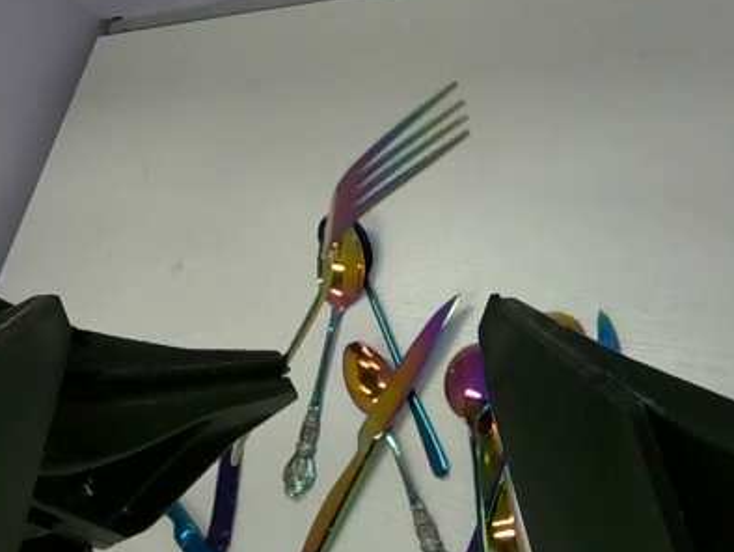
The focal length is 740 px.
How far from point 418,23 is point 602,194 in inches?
9.20

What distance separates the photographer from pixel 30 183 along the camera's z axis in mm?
862

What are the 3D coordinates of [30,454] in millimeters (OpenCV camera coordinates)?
(-58, 31, 123)

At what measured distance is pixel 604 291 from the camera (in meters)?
0.473

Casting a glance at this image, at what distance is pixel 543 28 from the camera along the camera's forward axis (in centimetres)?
55.9

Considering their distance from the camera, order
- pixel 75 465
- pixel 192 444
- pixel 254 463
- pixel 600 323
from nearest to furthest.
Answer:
pixel 75 465
pixel 192 444
pixel 600 323
pixel 254 463

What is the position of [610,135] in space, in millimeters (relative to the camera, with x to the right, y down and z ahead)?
(160, -94, 505)

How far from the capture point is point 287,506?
0.527 m

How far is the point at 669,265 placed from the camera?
459mm

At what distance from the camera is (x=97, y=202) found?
29.94 inches

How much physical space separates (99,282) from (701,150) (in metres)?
0.535

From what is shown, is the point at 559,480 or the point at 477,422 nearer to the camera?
the point at 559,480

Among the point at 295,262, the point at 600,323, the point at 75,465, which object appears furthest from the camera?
the point at 295,262

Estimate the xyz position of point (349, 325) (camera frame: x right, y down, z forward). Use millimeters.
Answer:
(-14, 36, 554)

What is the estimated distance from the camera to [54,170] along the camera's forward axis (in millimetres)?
824

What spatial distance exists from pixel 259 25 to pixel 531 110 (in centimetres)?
32.6

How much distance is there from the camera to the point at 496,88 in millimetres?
562

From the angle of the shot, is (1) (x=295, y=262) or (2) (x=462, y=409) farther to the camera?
(1) (x=295, y=262)

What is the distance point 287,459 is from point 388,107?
0.290 metres

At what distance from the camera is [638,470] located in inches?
3.52

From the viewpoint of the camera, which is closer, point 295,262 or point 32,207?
point 295,262

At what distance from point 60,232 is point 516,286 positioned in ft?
1.693

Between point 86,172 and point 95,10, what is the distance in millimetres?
244
